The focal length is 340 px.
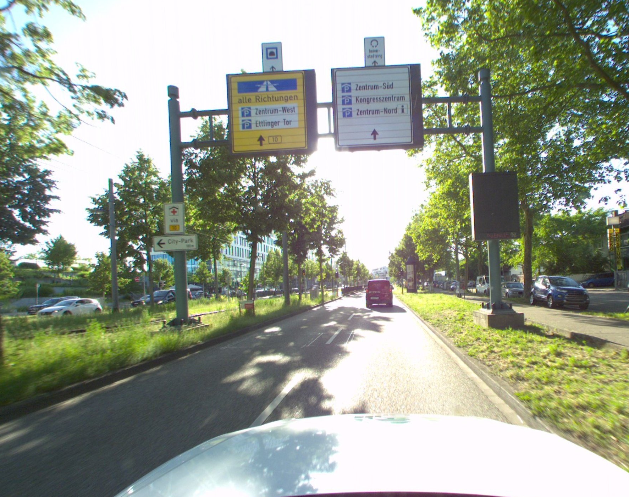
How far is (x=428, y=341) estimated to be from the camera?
8.31 metres

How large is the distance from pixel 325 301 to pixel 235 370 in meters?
22.2

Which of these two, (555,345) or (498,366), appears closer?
(498,366)

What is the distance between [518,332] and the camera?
7.11 m

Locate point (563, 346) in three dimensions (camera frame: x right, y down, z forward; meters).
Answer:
(4.83, 1.84, 5.80)

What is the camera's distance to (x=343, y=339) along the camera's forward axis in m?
9.19

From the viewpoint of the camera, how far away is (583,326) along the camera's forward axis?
764cm

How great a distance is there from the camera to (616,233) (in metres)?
28.9

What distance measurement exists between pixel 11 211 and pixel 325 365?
692 inches

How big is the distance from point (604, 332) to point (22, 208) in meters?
22.9

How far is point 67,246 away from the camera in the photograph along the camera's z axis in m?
57.4

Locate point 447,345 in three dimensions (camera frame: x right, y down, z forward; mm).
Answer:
(3187, 2287, 7649)

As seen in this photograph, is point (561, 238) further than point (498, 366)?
Yes

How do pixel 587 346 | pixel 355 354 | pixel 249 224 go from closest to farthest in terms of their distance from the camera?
pixel 587 346 → pixel 355 354 → pixel 249 224

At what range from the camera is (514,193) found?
9105 mm

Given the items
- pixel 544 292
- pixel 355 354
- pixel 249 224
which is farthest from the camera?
pixel 544 292

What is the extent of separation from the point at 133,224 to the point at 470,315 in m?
26.0

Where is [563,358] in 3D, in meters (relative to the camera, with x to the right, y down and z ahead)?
(4.13, 1.78, 4.93)

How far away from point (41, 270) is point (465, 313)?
71.0 meters

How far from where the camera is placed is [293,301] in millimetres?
22595

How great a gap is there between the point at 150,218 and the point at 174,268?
21187mm

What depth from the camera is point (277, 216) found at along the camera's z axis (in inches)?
594

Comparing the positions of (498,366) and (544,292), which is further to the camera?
(544,292)
